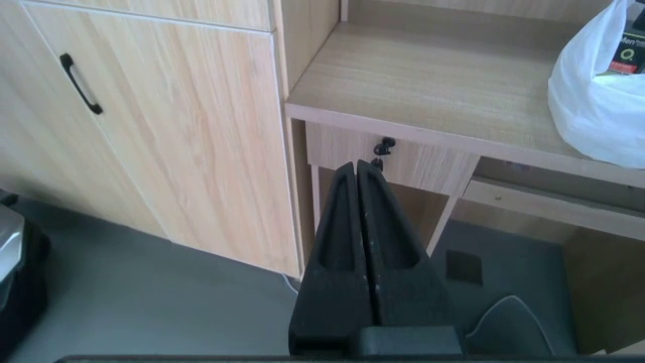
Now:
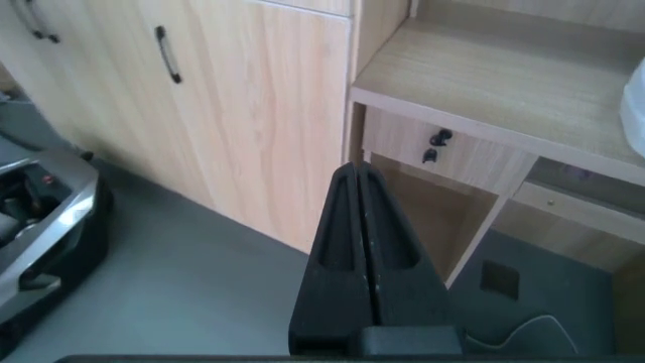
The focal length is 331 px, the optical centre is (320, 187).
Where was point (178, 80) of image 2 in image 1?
[98, 110]
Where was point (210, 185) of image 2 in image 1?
[155, 214]
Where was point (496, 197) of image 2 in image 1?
[447, 197]
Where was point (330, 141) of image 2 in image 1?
[273, 159]
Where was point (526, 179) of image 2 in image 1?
[472, 178]
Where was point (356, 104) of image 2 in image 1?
[294, 120]
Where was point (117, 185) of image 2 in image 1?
[51, 226]
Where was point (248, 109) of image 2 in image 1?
[181, 134]
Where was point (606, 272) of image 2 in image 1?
[556, 246]
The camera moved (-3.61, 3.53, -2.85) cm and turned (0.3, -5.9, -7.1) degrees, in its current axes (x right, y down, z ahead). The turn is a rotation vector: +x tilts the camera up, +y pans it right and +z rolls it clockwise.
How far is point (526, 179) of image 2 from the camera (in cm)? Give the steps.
In image 1: (472, 178)
Lens distortion: small
With the camera's turn undone = (472, 178) rotated by (-0.3, 5.9, 7.1) degrees = (515, 201)
Disparity in y = 201 − 179 = 22 px
Pixels from centre = 201 − 187 = 14 px
Depth = (focal length × move down − pixels from centre × move ahead) ÷ disparity = (331 × 3.53 − 14 × (-2.85)) ÷ 22 = (1168.43 − (-39.9)) ÷ 22 = 1208.33 ÷ 22 = 54.9 cm
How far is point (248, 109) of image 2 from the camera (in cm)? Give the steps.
In image 1: (181, 134)
Lens distortion: small
With the camera's turn undone = (181, 134) rotated by (-0.3, 5.9, 7.1) degrees = (227, 124)
Disparity in x = 227 − 248 = -21 px
Pixels from centre = 227 − 320 = -93 px
Depth = (focal length × move right − pixels from centre × move ahead) ÷ disparity = (331 × (-3.61) − (-93) × (-2.85)) ÷ (-21) = (-1194.91 − 265.05) ÷ (-21) = -1459.96 ÷ (-21) = 69.5 cm
